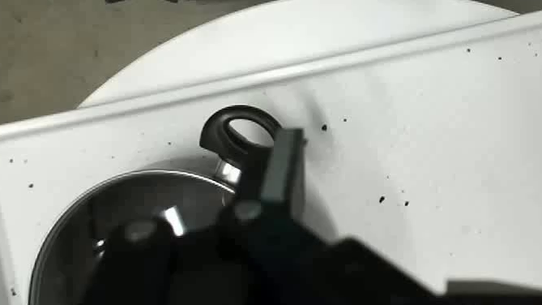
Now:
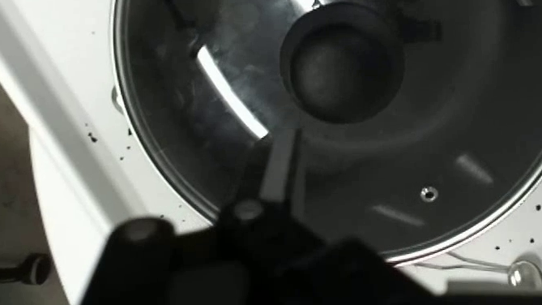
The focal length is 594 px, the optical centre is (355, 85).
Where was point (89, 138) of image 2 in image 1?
[11, 292]
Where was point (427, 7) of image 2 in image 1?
hidden
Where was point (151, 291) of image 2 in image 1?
on the gripper
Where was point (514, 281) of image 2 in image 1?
out of view
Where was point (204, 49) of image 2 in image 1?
hidden
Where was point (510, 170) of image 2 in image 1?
out of view
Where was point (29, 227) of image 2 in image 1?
out of view
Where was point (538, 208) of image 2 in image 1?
out of view
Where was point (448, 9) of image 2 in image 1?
hidden
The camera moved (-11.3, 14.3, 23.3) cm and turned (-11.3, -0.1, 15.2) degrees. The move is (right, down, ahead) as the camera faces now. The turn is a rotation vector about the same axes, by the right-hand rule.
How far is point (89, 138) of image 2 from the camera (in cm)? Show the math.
Same point in image 1: (11, 292)
Lens distortion: small
Corrected for the turn = (11, 292) rotated by (11.3, 0.1, -15.2) degrees = (80, 245)
Disparity in y = 245 - 138 = 107 px
Pixels from centre = 245 - 85 = 160 px
Depth = (focal length * move down - pixels from centre * move ahead) / disparity = (594 * 14.3 - 160 * 23.3) / 107 = (8494.2 - 3728) / 107 = 4766.2 / 107 = 44.5 cm
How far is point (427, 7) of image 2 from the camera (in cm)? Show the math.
Same point in image 1: hidden, so can't triangulate
Estimated depth ≈ 40.8 cm
